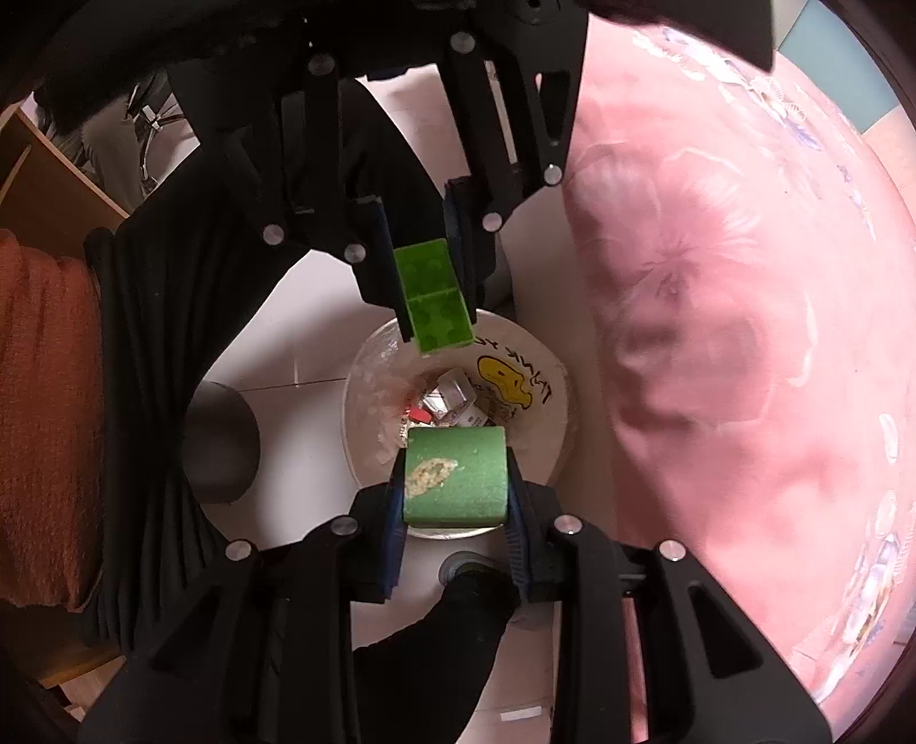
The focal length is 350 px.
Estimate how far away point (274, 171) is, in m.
0.077
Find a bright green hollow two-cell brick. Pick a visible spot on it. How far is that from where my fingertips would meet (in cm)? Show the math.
Where the fingertips would meet: pixel (457, 471), depth: about 12.9 cm
Bright green hollow two-cell brick: pixel (434, 298), depth: about 12.9 cm
Forward = object depth - fingertip depth = 12.9 - 12.9 = 0.0 cm
Right of the fingertips: about -0.9 cm
Down from the fingertips: about -6.5 cm
Straight-line distance = sqrt(forward^2 + right^2 + down^2) = sqrt(0.0^2 + (-0.9)^2 + (-6.5)^2) = 6.6 cm
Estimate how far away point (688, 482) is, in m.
0.116
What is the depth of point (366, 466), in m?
0.372
